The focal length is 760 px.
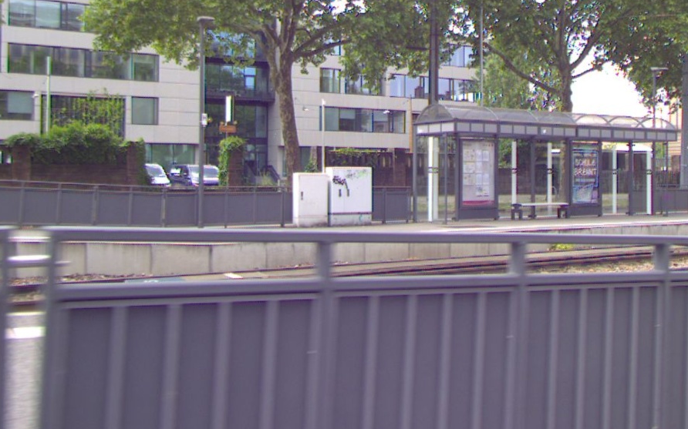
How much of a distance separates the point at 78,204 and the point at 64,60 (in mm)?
59944

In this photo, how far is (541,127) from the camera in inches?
783

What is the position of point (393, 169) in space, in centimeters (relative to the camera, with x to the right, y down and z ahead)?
(273, -242, 4129)

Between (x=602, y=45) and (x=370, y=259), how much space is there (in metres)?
34.7

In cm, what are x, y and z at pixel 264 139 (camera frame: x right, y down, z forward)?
(-800, -742, 7754)

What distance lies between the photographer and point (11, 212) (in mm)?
15592

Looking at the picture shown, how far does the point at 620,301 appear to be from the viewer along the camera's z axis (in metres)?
7.23

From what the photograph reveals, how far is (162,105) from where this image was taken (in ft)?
228

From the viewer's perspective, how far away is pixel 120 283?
37.6 ft

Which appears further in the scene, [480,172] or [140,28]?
[140,28]

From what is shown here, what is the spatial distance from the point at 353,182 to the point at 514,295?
1168 centimetres

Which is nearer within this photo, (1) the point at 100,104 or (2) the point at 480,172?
(2) the point at 480,172

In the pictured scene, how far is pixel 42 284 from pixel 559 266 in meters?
8.50

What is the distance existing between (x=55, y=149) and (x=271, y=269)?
24165 millimetres

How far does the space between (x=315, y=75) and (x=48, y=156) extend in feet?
150

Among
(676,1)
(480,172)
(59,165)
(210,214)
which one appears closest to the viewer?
(210,214)

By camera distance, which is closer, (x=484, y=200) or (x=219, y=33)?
(x=484, y=200)

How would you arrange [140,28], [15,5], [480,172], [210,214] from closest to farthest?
[210,214] < [480,172] < [140,28] < [15,5]

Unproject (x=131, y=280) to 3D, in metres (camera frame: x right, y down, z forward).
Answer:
(-3.05, 0.90, 11.22)

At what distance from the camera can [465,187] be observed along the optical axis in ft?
69.0

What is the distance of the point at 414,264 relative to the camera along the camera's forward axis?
13.2m

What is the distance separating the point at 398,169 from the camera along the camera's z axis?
1630 inches

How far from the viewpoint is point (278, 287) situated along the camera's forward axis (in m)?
11.1
